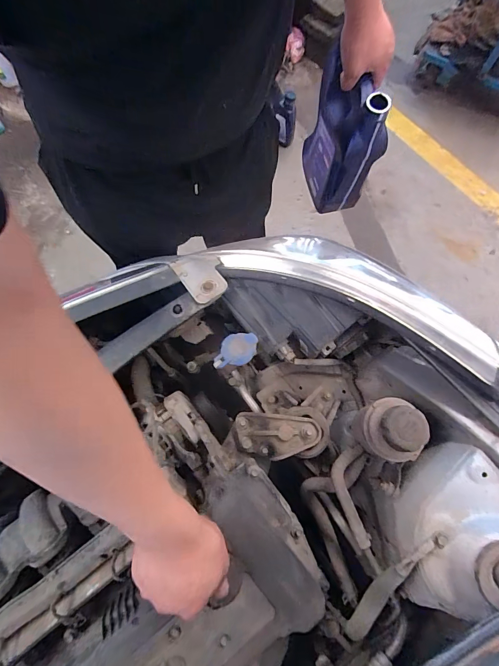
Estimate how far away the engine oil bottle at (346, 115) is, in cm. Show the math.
Opposite edges: (338, 38), (321, 214)
True size ~ 38.0 cm
Apparent size = sqrt((338 - 321)**2 + (214 - 38)**2) = 177 px
Focal length ~ 340 px
Distance = focal length * true size / apparent size = 340 * 38.0 / 177 = 73.0 cm
